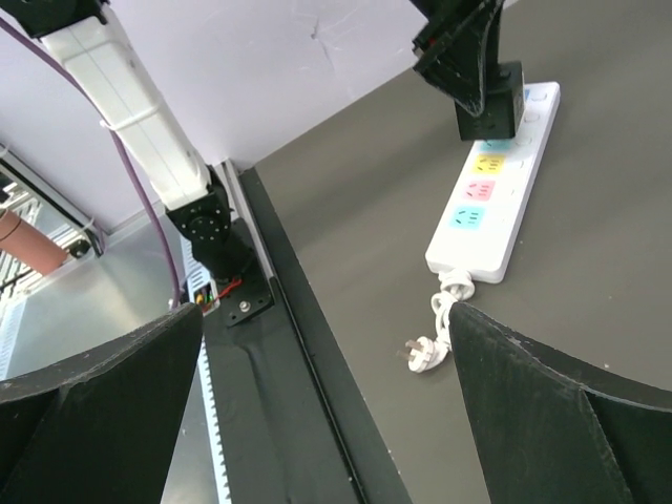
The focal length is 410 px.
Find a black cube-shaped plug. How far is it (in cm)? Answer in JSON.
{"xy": [498, 123], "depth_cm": 43.3}
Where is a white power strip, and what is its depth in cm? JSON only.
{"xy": [473, 244], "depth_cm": 42.4}
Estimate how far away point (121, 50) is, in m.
0.364
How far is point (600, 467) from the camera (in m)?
0.066
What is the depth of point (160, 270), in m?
0.667
